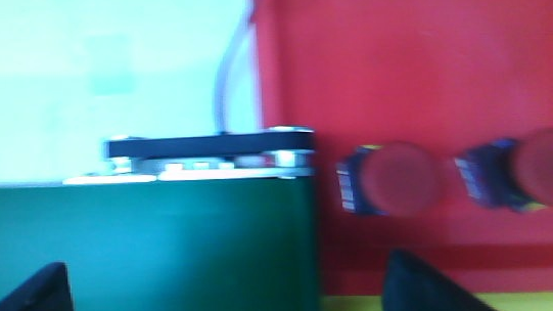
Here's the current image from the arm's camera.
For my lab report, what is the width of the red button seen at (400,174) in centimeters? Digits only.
3.8
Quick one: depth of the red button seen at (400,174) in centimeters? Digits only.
24.8
